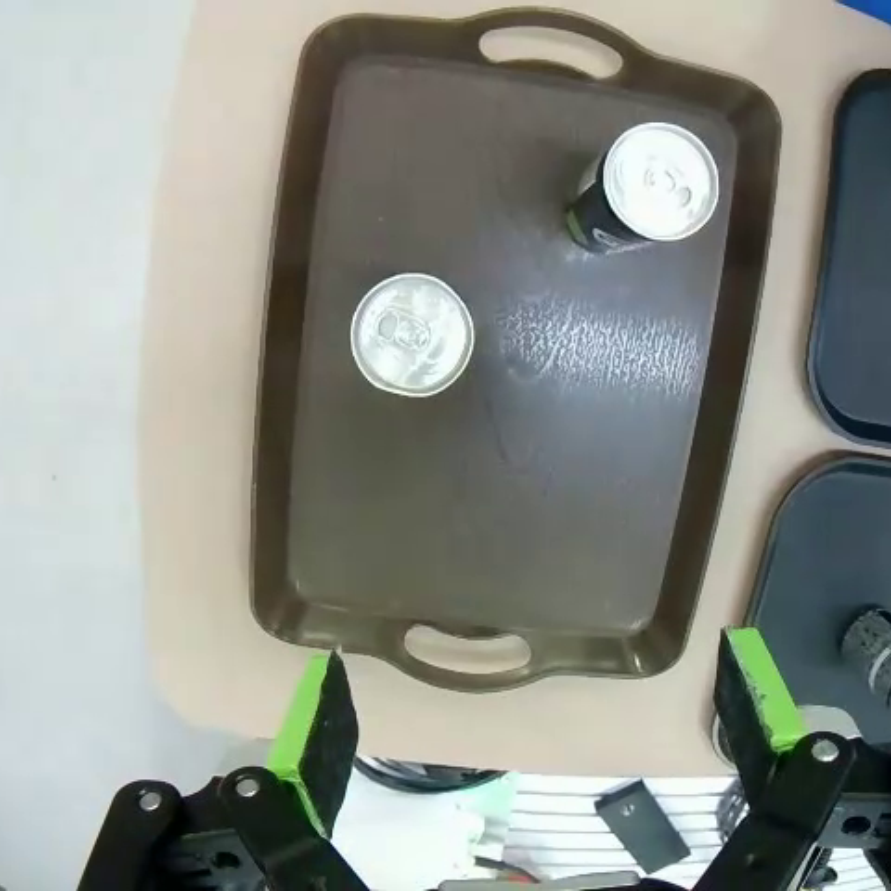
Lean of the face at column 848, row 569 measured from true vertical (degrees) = 89
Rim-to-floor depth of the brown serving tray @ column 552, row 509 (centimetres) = 2.0
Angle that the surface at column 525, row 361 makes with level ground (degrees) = 0
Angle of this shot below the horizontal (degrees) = 76
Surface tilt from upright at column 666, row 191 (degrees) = 87
